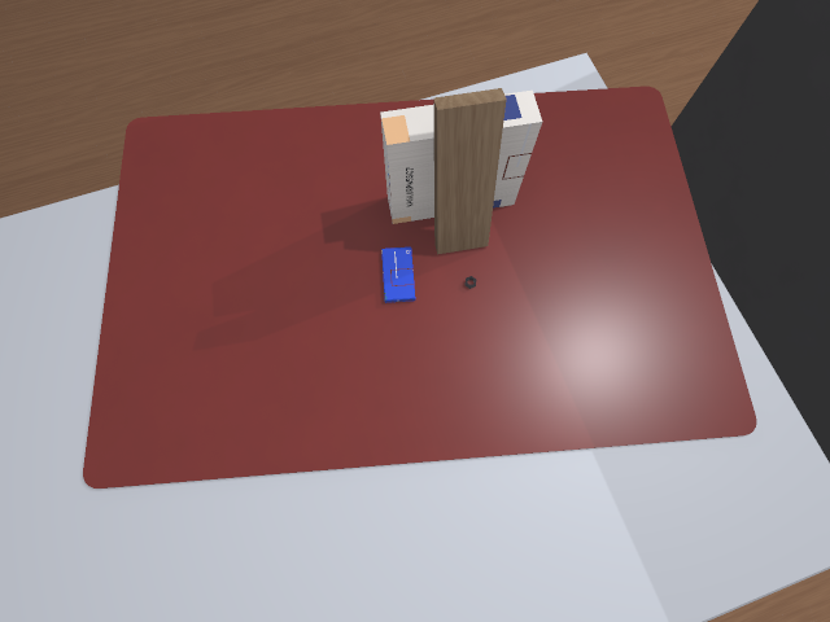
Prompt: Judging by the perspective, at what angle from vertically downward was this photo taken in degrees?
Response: 20°

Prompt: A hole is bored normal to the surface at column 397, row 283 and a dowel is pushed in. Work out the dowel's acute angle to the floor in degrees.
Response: 90°

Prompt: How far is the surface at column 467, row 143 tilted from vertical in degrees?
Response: 13°

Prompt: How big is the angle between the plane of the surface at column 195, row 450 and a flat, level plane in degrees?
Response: 0°

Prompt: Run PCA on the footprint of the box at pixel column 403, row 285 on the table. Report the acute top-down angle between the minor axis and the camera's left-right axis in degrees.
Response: 5°

